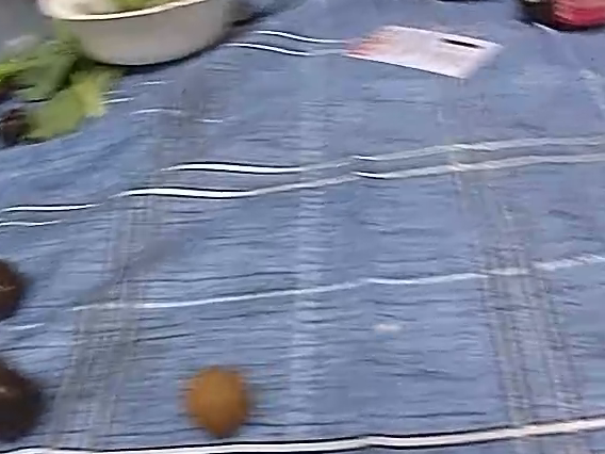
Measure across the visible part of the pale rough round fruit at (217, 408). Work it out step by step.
Real size ≈ 2.1 cm
Edge pixels: (217, 368), (217, 436)
Apparent size = 436 - 368 = 68 px
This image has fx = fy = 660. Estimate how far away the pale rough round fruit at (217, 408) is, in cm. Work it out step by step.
Distance from the camera = focal length × real size / apparent size = 660 × 2.1 / 68 = 20.4 cm
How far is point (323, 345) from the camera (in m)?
0.22
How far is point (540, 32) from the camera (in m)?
0.35
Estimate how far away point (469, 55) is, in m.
0.35
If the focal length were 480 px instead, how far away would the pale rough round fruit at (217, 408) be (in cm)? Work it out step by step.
Distance from the camera = focal length × real size / apparent size = 480 × 2.1 / 68 = 14.8 cm
